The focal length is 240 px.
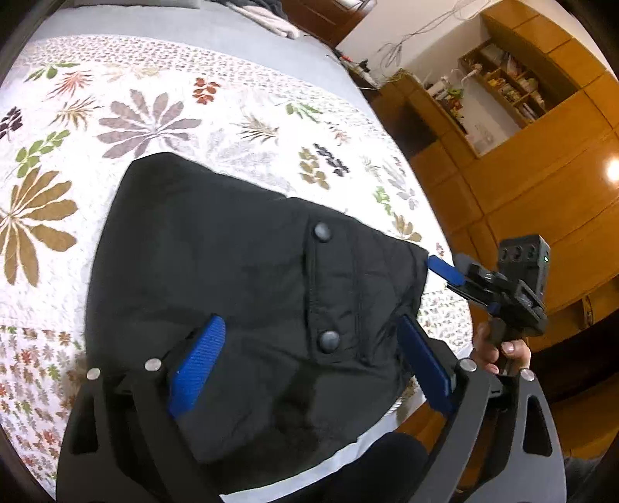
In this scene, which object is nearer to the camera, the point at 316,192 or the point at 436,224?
the point at 316,192

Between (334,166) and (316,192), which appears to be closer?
(316,192)

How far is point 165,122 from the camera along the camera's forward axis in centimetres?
24.8

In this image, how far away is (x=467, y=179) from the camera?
133.9 centimetres

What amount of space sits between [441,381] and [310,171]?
349 millimetres

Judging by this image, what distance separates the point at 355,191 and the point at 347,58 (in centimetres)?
170.0

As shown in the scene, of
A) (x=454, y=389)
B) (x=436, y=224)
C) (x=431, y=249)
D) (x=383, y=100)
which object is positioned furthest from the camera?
(x=383, y=100)

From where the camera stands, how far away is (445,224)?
149.5cm

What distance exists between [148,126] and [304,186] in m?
0.247

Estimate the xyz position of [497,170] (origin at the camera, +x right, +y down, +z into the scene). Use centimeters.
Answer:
(125.7, -57.5, 115.0)

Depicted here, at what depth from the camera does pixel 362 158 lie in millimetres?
508

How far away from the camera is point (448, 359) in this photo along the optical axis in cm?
7.4

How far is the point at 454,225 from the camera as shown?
1439mm

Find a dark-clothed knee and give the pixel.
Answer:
(387, 461)

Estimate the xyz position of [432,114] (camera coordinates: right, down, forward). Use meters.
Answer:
(0.990, -1.144, 1.494)

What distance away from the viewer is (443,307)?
445 mm

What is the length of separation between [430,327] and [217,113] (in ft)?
1.729

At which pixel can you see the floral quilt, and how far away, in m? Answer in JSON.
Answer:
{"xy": [155, 124], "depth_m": 0.237}

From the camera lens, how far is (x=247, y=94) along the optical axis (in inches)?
15.05
